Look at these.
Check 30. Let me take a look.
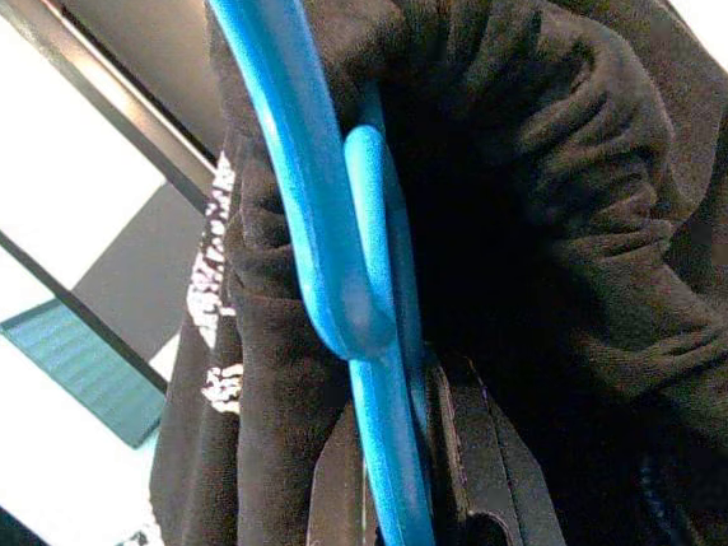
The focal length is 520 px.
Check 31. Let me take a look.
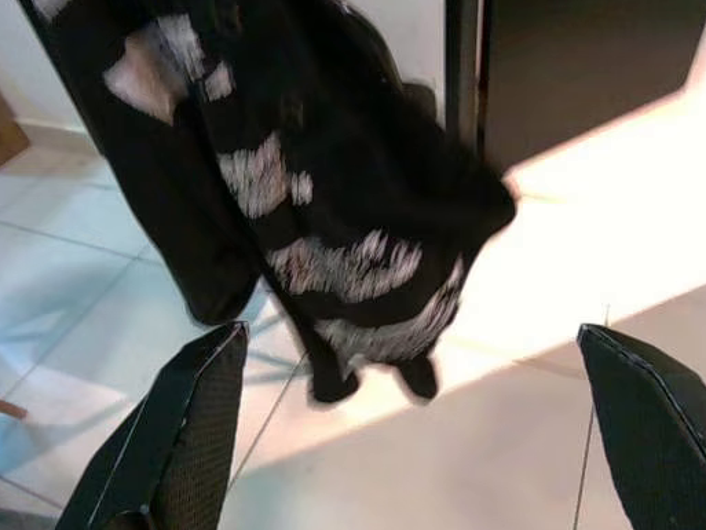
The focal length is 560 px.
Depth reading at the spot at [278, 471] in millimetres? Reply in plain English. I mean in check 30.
It's 97 millimetres away.
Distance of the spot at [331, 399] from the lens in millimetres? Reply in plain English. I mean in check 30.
Depth: 96 millimetres.
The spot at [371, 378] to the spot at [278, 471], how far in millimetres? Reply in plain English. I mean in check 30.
Best guess: 47 millimetres.
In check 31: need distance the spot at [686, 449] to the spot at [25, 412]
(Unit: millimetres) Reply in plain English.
It comes to 1315 millimetres.
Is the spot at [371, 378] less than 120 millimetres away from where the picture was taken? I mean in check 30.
Yes.
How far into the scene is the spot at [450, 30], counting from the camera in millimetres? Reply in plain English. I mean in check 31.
The depth is 1006 millimetres.
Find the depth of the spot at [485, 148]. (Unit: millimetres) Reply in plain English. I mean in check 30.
That's 99 millimetres.
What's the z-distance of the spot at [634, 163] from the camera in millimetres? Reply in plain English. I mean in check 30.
97 millimetres.
